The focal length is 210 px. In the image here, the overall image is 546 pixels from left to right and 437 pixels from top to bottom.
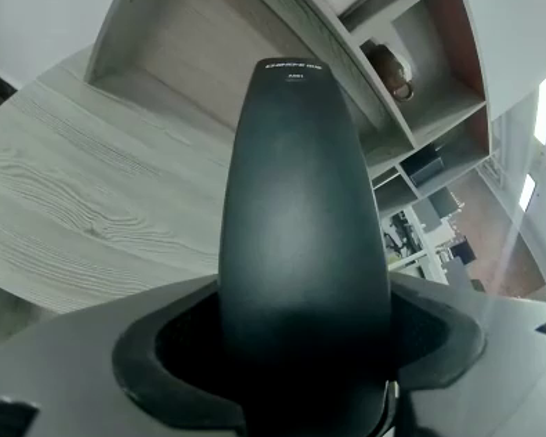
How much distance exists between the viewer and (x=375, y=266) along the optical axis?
0.072m

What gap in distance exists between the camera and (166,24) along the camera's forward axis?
11.19 inches

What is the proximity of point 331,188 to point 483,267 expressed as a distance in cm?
517.6

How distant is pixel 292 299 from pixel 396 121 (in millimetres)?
498

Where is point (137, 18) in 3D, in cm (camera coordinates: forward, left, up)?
(23.4, 25.8, 32.8)

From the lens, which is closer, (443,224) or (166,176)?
(166,176)

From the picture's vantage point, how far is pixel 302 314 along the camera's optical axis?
71 millimetres

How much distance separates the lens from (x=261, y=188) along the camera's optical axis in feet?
0.272

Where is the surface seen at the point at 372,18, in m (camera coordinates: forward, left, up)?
(0.203, -0.147, 0.300)

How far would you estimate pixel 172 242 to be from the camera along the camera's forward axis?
0.297 metres

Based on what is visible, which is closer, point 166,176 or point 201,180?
point 166,176

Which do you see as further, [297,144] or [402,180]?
[402,180]

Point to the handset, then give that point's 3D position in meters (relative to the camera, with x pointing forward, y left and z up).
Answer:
(303, 217), at (0.078, -0.011, 0.000)

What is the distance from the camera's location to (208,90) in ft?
1.377

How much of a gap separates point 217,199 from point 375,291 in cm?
35.2

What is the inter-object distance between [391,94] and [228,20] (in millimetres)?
378

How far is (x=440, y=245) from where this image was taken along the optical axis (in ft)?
6.763

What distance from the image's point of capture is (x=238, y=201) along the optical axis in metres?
0.083
